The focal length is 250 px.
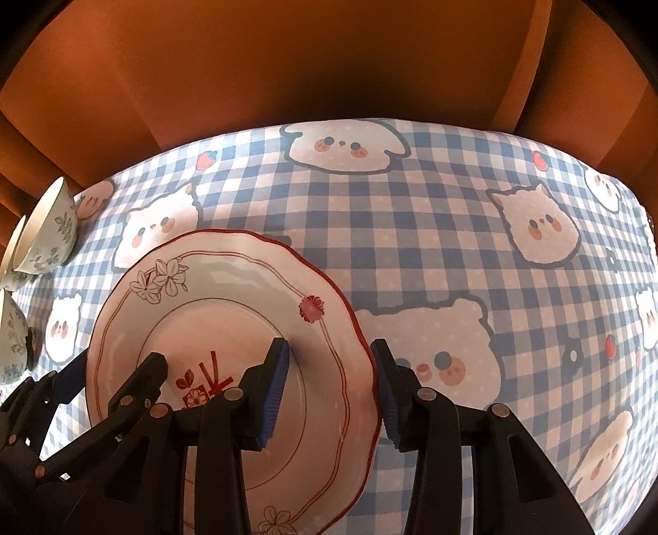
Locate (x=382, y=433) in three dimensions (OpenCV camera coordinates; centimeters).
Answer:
(2.8, 7.7, 11.1)

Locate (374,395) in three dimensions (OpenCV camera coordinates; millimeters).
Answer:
(18, 44, 90)

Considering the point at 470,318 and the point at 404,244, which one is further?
the point at 404,244

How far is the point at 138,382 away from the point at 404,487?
146mm

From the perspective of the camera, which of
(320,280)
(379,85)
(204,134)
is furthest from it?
(204,134)

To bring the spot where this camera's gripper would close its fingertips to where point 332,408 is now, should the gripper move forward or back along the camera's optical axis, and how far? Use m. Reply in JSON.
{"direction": "back", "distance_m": 0.030}

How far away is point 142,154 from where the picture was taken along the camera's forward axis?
22.0 centimetres

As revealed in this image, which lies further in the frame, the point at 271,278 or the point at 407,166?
the point at 407,166

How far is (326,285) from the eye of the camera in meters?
0.111

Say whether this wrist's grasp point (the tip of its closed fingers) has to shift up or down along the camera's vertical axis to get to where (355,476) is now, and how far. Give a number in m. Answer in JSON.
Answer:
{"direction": "down", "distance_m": 0.038}

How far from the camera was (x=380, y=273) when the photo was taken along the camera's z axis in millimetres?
146

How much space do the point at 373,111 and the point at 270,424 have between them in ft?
0.813

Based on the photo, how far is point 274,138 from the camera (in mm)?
197

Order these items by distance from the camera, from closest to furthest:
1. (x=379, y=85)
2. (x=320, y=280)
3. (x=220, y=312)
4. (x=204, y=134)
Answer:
(x=320, y=280), (x=220, y=312), (x=379, y=85), (x=204, y=134)

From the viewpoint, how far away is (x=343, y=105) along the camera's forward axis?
0.633ft

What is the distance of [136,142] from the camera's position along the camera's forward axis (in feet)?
0.661

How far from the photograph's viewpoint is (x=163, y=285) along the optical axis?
129 millimetres

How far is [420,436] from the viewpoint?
0.063m

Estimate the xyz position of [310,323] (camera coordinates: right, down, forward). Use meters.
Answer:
(-0.007, 0.018, 0.112)

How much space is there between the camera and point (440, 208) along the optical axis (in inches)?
6.37

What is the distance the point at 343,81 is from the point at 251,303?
0.198 meters

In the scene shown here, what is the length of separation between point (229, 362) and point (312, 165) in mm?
155

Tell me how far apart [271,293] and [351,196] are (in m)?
0.092

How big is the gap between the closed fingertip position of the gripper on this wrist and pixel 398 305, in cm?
4.7

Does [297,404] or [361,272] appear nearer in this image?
[297,404]

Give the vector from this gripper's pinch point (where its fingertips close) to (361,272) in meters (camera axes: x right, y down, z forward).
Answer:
(0.019, -0.042, 0.018)

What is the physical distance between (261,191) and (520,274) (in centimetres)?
20.0
